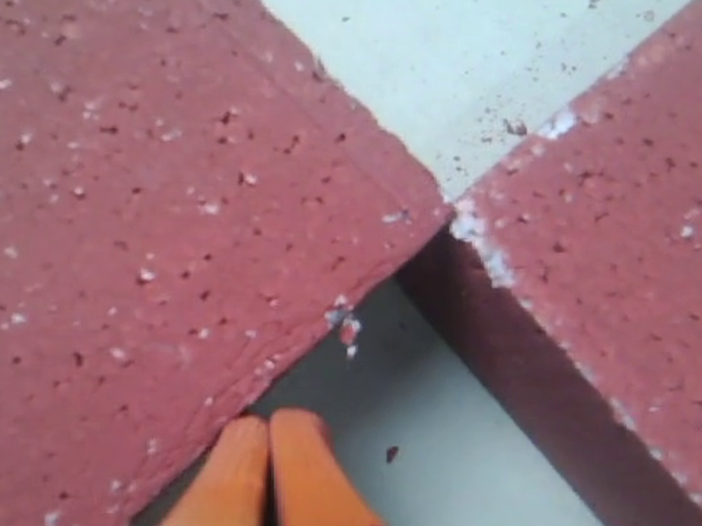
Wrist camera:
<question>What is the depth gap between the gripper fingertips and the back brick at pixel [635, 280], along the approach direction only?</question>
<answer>0.013 m</answer>
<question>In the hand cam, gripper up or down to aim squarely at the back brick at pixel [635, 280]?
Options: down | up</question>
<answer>up</answer>
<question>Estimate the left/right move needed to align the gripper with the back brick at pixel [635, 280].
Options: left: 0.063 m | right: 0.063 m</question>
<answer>right: 0.063 m</answer>
